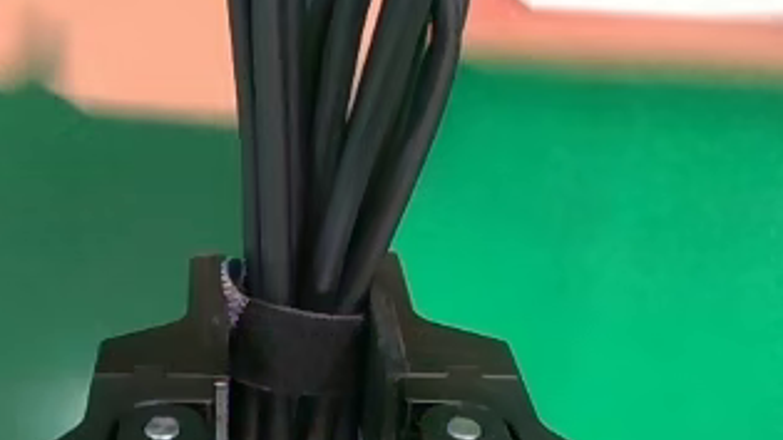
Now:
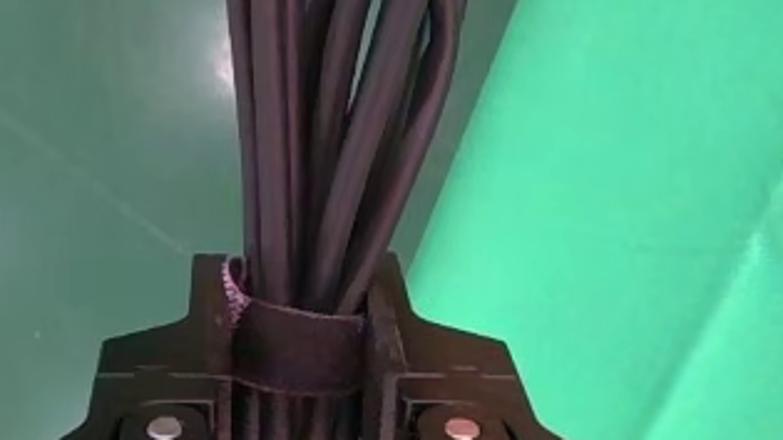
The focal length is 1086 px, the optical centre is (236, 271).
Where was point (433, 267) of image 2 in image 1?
out of view
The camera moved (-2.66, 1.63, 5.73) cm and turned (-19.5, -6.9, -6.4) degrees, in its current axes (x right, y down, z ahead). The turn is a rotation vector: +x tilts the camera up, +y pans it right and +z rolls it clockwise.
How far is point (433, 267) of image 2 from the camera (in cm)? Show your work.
In image 1: out of view, so can't triangulate
Depth ≈ 45.9 cm
